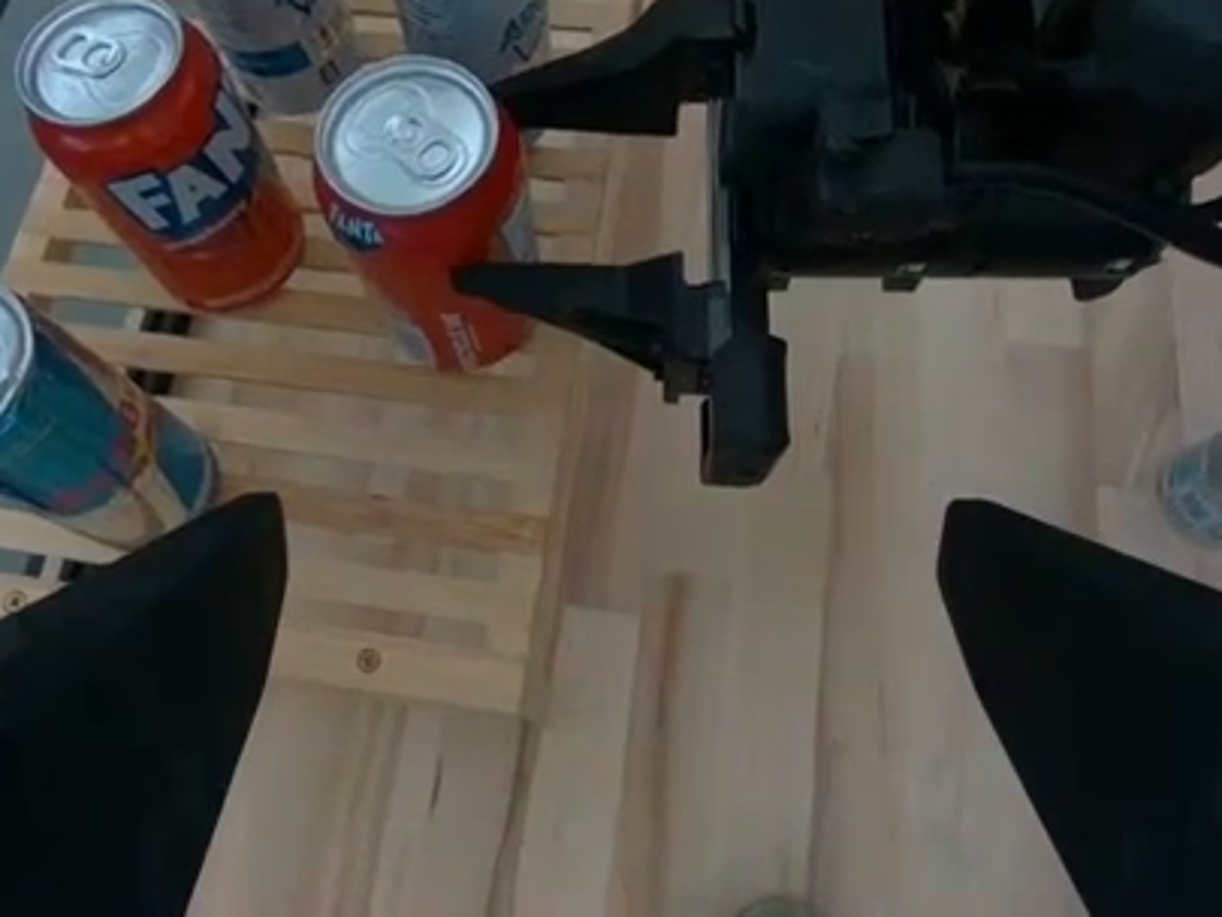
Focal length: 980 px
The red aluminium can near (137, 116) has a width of 6 centimeters.
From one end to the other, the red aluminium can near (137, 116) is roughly 13 centimeters.
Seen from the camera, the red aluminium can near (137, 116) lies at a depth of 30 centimeters.
